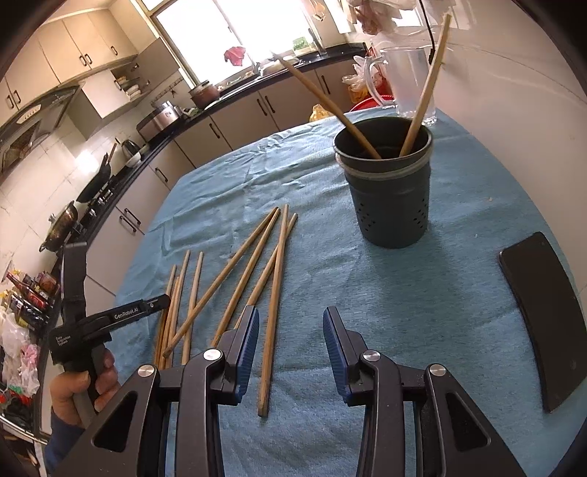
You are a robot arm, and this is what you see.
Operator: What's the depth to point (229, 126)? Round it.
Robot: 130 cm
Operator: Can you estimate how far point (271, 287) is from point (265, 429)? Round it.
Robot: 14 cm
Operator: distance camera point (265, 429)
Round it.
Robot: 14 cm
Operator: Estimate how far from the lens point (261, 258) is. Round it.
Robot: 26 cm
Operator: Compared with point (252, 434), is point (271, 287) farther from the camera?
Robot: Yes
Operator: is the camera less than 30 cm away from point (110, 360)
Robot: Yes
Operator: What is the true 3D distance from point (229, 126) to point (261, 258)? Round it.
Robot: 140 cm
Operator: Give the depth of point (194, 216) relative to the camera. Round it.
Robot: 40 cm
